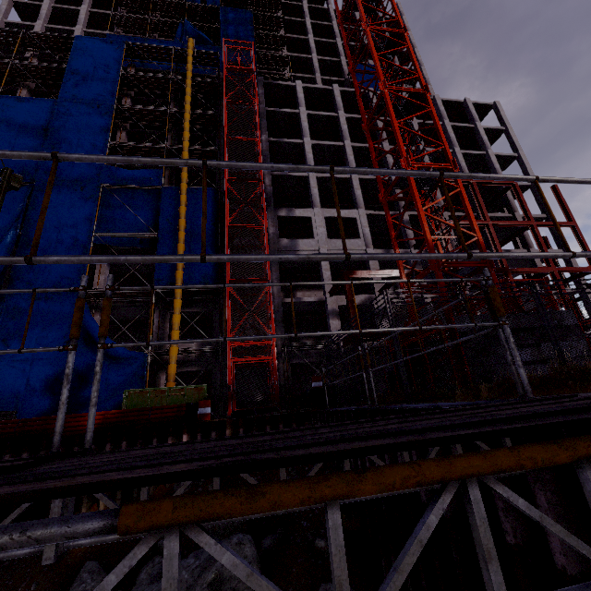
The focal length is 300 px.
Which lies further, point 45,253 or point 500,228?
point 500,228

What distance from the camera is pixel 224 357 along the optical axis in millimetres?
19438

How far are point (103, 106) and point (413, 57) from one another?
22.7 meters

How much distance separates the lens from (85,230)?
19.2 metres

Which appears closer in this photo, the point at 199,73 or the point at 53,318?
the point at 53,318

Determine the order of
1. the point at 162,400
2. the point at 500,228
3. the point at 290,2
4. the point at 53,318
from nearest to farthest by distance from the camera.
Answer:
the point at 162,400 → the point at 53,318 → the point at 500,228 → the point at 290,2

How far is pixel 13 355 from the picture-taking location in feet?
52.5

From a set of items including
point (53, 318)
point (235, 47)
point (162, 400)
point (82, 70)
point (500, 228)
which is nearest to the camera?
point (162, 400)

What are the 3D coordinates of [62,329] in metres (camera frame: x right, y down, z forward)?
(-13.33, 1.93, 16.89)

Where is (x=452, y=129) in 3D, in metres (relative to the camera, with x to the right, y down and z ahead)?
(16.83, -17.82, 31.77)

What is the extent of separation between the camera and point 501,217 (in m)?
28.9

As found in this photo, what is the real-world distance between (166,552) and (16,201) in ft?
86.4

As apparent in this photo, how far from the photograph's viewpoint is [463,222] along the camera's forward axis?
71.8ft

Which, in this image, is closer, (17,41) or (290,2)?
(17,41)

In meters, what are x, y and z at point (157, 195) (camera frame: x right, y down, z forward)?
(-10.06, -7.30, 21.53)

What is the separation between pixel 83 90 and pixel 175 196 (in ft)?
40.8

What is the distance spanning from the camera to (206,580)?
18.2ft

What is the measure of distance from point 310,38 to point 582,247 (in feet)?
136

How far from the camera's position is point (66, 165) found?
818 inches

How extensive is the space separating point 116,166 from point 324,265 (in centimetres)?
1826

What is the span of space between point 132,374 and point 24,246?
10.8m

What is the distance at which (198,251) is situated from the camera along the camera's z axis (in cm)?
1998

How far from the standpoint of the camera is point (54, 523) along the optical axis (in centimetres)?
83
